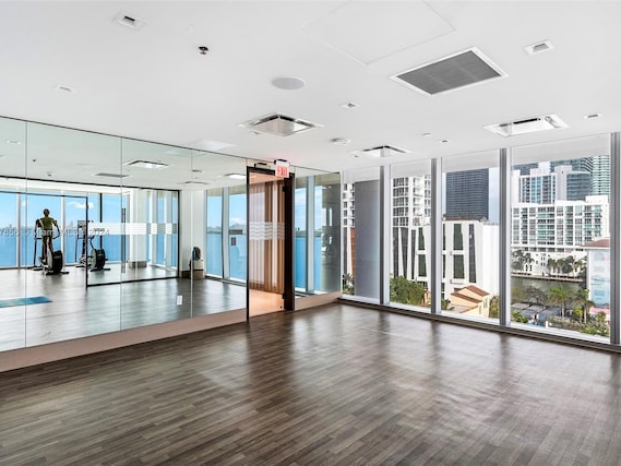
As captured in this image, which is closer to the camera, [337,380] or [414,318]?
[337,380]

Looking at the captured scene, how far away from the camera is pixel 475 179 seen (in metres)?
6.95

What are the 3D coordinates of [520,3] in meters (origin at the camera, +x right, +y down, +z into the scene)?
(1.28, -1.40, 2.34)

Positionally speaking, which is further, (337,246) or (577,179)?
(337,246)

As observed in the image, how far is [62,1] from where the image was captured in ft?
7.70

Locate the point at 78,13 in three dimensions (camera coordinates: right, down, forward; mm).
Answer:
(-1468, -1386, 2475)

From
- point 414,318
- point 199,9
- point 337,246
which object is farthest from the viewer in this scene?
point 337,246

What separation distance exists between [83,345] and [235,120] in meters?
3.60

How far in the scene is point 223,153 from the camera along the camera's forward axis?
6706 mm

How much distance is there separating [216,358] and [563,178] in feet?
19.1

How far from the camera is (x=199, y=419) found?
3407mm

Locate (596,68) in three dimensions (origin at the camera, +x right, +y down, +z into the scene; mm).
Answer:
(2412, -1390, 3211)

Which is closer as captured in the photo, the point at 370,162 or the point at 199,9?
the point at 199,9

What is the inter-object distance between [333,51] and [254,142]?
122 inches

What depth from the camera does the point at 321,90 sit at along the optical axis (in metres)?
3.73

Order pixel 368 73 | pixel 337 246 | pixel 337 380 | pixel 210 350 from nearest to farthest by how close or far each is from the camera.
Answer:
pixel 368 73
pixel 337 380
pixel 210 350
pixel 337 246

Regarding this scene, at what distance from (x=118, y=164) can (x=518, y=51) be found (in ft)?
17.0

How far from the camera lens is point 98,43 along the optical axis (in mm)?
2840

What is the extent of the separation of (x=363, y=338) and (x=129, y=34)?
4885mm

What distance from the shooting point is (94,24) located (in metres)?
2.60

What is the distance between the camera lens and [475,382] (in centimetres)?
421

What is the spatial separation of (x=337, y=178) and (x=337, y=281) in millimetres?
2424

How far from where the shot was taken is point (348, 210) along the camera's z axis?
29.8 ft
